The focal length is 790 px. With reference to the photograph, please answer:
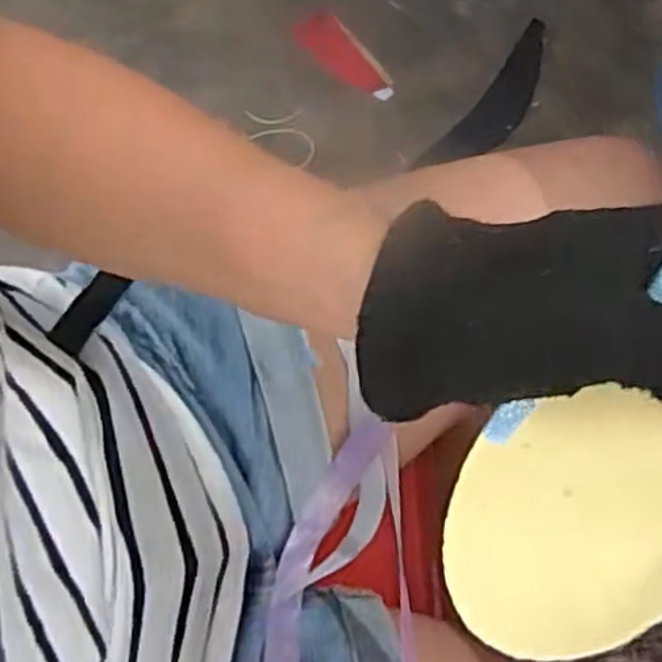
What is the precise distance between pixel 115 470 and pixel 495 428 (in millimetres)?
186

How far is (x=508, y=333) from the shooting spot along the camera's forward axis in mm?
203

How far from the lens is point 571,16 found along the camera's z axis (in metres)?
1.058

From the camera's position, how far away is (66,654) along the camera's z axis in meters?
0.280

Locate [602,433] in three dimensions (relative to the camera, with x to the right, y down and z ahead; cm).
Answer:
(7.4, 2.8, 21.5)

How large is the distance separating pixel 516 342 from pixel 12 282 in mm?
317

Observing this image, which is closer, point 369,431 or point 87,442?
point 87,442

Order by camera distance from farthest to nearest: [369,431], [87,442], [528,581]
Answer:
[369,431] → [87,442] → [528,581]

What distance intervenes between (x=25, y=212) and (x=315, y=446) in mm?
202

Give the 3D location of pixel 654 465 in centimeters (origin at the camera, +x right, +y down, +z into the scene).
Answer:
(8.5, 3.5, 20.6)

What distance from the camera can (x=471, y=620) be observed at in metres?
0.240

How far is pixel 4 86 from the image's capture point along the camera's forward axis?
0.295 metres

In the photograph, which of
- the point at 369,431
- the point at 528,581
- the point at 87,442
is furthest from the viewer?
the point at 369,431

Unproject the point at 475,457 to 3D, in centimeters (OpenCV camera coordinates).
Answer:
(4.3, 3.6, 23.7)

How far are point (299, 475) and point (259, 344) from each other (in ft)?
0.254

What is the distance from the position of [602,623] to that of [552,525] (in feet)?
0.087

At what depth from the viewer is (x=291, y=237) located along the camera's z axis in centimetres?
25.0

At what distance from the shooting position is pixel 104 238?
30.8 centimetres

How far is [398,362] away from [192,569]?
187mm

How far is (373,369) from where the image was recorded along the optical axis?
0.743ft

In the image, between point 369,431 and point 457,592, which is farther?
point 369,431

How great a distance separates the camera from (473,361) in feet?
0.699
